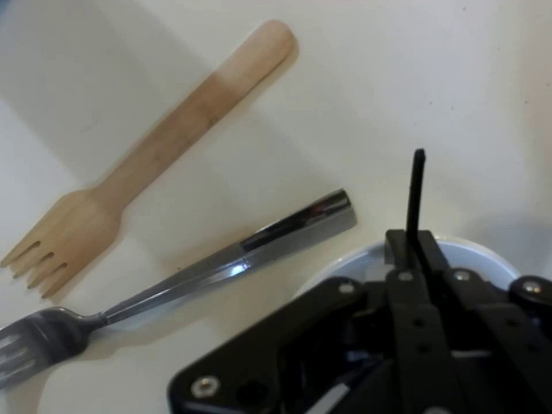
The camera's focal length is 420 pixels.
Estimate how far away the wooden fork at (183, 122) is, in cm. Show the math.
True size ~ 15.0 cm
Edges: (32, 274), (283, 23)
Size in the image = sqrt((283 - 32)**2 + (274 - 23)**2) = 355 px
Depth = focal length * true size / size in the image = 420 * 15.0 / 355 = 17.7 cm
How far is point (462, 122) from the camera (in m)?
0.199
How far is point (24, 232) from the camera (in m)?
0.176
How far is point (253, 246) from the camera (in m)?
0.189
